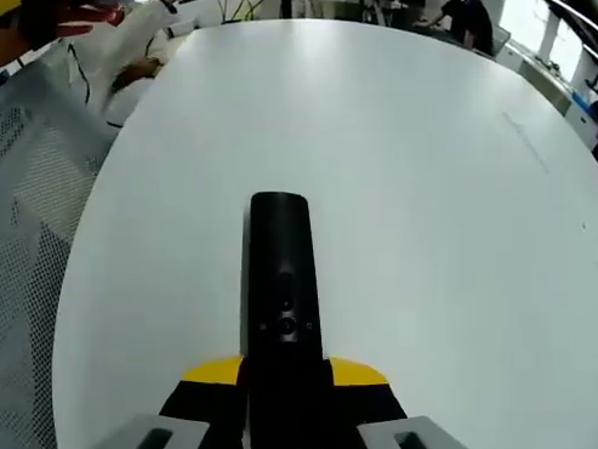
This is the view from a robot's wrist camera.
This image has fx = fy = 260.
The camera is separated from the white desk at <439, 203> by 7 in.
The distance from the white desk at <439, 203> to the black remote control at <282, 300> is 6 in.
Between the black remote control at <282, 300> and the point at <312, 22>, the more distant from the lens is the point at <312, 22>.
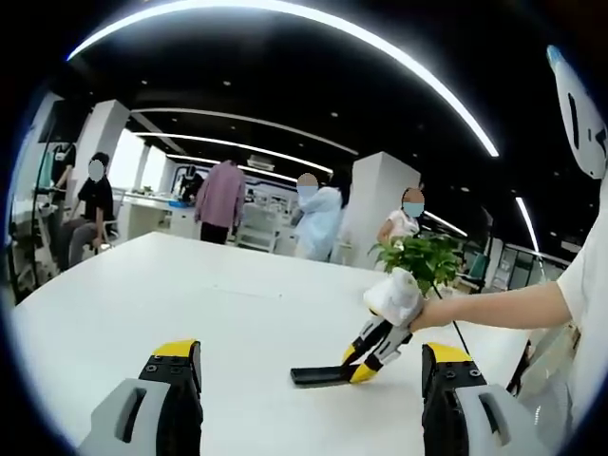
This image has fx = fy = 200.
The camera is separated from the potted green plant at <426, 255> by 26 in.
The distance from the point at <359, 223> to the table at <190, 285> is 104 in.
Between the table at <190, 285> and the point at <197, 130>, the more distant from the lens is the point at <197, 130>.
